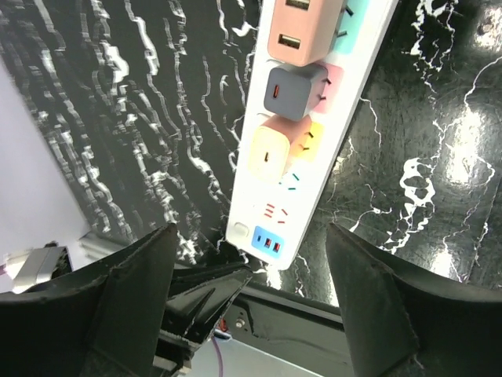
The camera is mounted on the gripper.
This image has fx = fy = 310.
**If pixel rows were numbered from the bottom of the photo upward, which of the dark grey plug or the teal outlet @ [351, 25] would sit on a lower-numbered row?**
the dark grey plug

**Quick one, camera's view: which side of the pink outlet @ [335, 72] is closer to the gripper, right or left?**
left

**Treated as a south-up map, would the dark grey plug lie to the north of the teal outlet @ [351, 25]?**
yes

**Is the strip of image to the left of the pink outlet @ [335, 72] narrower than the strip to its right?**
no

